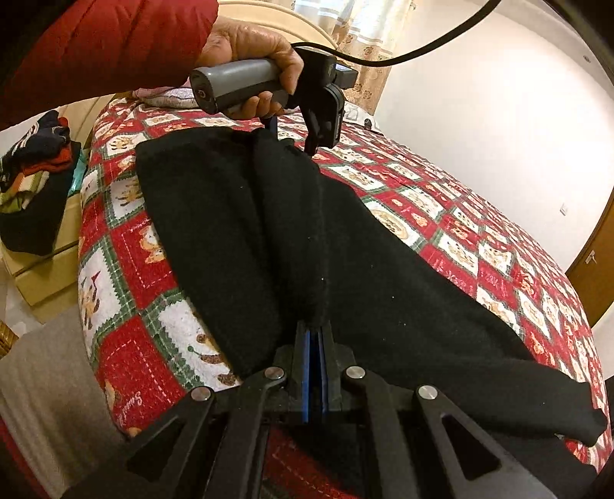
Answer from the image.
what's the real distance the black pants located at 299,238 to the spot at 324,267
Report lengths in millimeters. About 26 millimeters, straight-line.
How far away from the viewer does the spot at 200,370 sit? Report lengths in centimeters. The depth is 10.0 centimeters.
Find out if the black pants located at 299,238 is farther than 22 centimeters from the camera No
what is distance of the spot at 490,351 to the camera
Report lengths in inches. 5.5 inches or so.
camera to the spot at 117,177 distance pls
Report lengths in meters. The depth is 0.197 meters.
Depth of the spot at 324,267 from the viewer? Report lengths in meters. Roughly 0.148 meters.
